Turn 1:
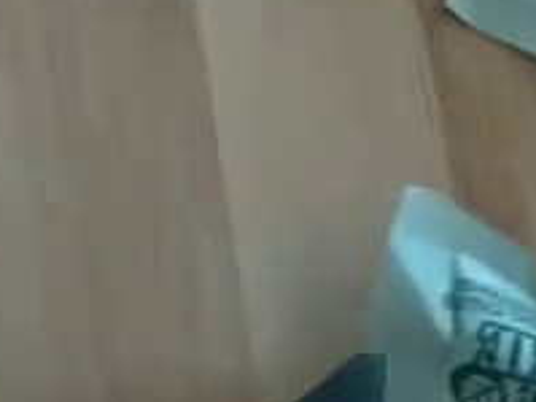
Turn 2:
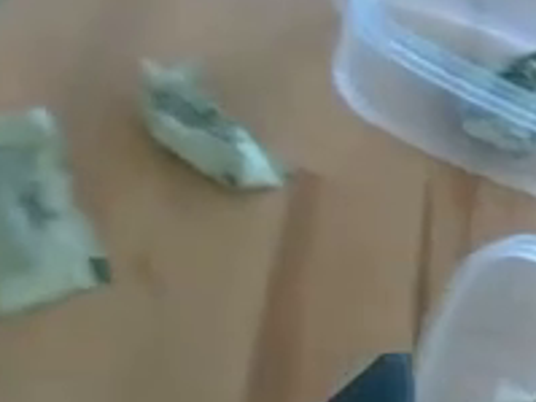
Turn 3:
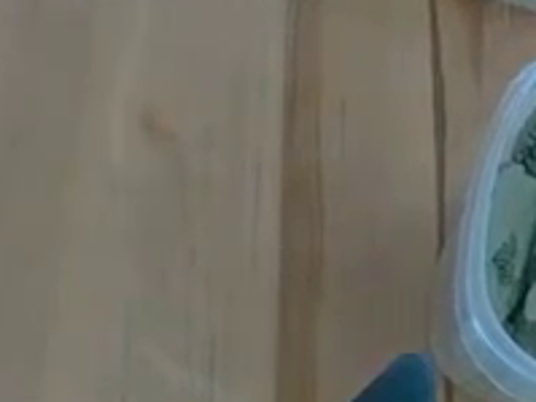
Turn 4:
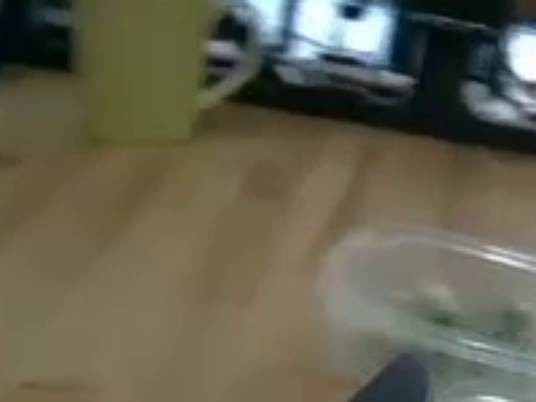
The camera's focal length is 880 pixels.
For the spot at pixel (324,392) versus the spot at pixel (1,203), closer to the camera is the spot at pixel (324,392).
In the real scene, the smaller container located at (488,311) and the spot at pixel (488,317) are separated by 0.3 centimetres, point to point.
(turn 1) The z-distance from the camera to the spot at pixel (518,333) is 10.8 centimetres.
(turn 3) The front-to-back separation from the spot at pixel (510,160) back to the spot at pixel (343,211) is 4.1 centimetres.
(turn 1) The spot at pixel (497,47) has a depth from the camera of 12.5 centimetres.
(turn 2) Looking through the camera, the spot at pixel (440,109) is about 27.2 centimetres away.
